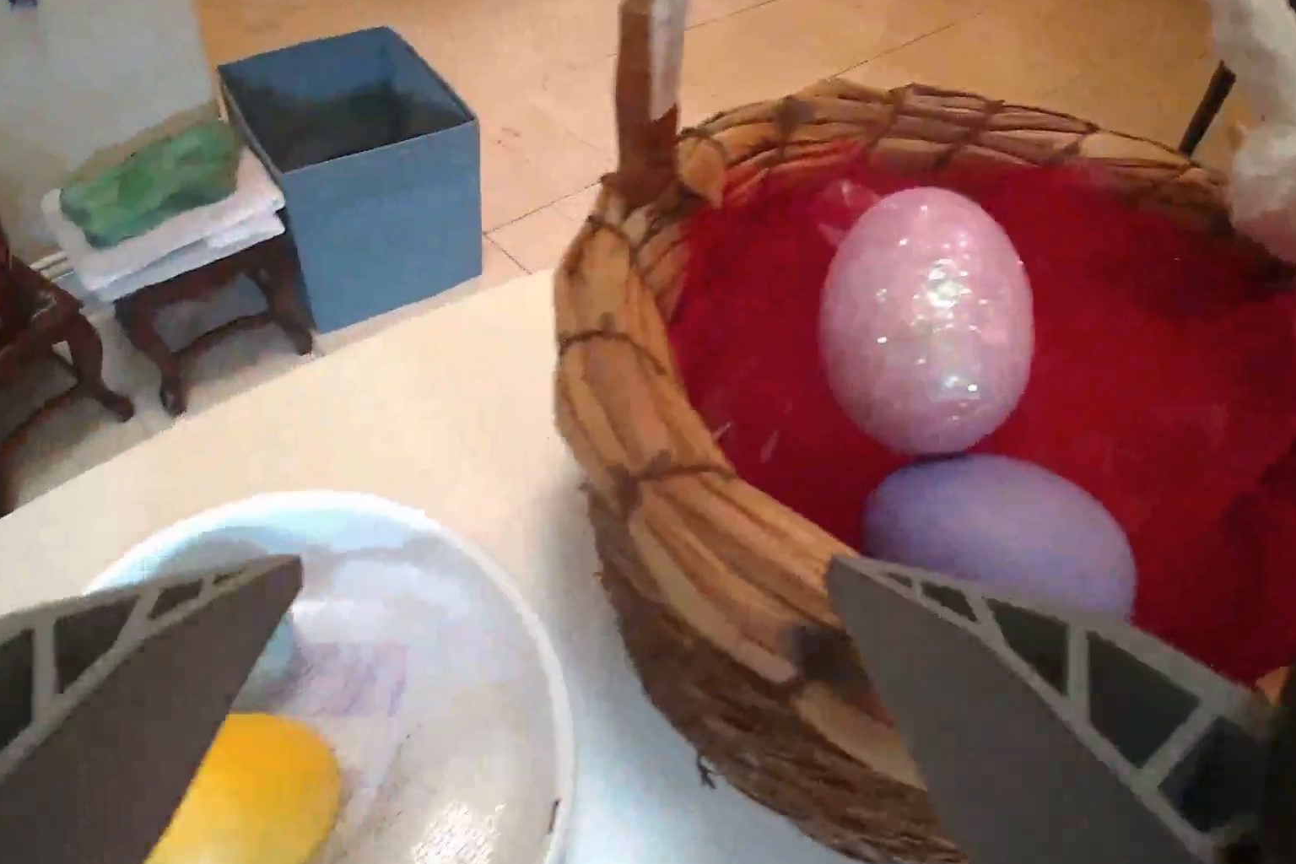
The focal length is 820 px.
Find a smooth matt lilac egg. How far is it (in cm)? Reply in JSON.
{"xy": [1002, 532], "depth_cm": 14.0}
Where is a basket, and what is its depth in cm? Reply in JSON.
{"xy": [709, 557], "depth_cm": 14.1}
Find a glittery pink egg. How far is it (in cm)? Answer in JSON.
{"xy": [926, 299], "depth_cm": 15.1}
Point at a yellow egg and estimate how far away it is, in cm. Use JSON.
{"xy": [251, 810], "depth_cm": 17.0}
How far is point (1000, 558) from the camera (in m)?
0.139
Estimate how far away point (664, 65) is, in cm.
18.2
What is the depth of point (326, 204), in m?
1.199
